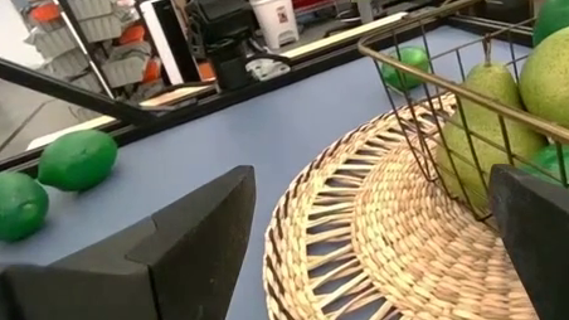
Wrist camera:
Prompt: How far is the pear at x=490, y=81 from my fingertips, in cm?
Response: 17.1cm

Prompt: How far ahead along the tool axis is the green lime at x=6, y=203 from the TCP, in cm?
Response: 23.5cm

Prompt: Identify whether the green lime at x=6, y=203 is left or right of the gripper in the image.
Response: left

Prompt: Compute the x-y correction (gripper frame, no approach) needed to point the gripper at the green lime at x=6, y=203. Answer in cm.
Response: left 32.3cm; down 16.5cm

